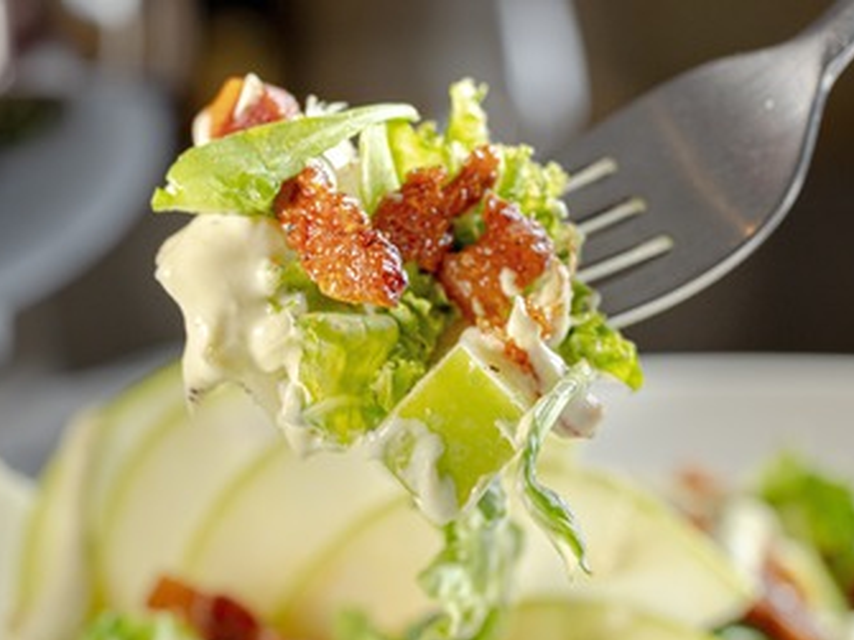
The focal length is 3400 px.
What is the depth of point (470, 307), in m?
0.45
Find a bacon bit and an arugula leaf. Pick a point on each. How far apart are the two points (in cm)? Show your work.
Bacon bit: pixel (243, 633), depth ≈ 58.3 cm
Arugula leaf: pixel (261, 161), depth ≈ 44.3 cm
Offset in the image plane ≈ 6.5 cm
Depth offset = 58.3 − 44.3 = 14.0 cm
Total distance = √(offset in the image plane² + depth offset²) = √(6.5² + 14.0²) = 15.4 cm
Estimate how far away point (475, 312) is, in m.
0.45
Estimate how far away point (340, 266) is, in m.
0.44
